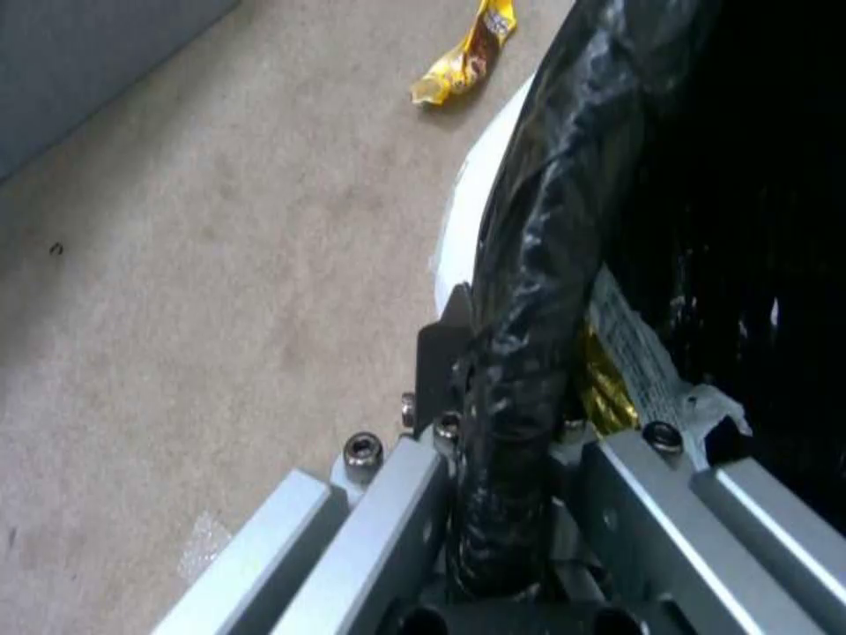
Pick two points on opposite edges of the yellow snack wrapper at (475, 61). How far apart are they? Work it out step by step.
True span: about 5.2 cm
Endpoints: (456, 46), (487, 71)
Span in pixels = sqrt((487 - 456)^2 + (71 - 46)^2) = 40 px
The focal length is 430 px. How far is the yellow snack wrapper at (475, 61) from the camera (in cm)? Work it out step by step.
Depth = focal length * true span / span in pixels = 430 * 5.2 / 40 = 55.9 cm
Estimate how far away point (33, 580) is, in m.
0.418
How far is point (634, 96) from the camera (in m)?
0.083
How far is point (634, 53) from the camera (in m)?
0.082
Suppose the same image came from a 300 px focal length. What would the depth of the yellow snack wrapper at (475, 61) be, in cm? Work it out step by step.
Depth = focal length * true span / span in pixels = 300 * 5.2 / 40 = 39.0 cm
